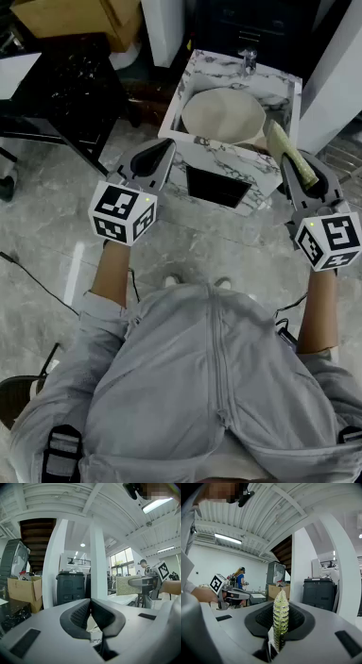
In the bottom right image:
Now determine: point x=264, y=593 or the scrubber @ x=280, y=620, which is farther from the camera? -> I think point x=264, y=593.
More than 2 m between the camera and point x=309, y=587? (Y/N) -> N
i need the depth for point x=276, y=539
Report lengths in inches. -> About 69.6 in.
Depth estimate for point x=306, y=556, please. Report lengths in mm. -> The camera is 1534 mm from point x=306, y=556.
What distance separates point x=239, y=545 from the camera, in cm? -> 276.5 cm or so.
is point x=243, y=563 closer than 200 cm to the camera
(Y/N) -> N
